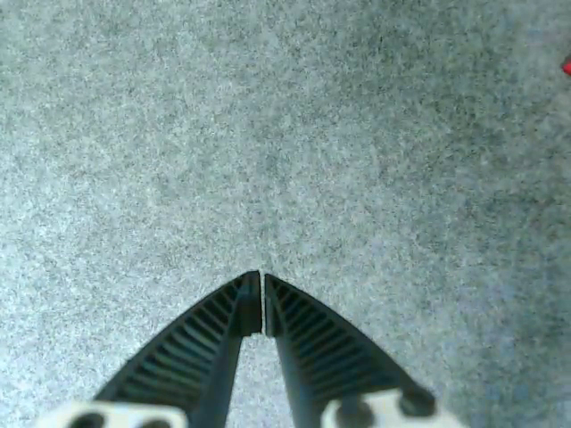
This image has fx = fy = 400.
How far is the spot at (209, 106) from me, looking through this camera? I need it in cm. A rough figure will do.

24 cm

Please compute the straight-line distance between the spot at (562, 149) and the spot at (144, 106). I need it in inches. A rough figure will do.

10 in

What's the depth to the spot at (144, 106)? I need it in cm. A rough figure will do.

25 cm

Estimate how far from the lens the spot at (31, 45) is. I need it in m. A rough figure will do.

0.25 m

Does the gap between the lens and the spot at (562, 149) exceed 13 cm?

yes

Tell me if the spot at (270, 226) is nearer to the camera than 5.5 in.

no

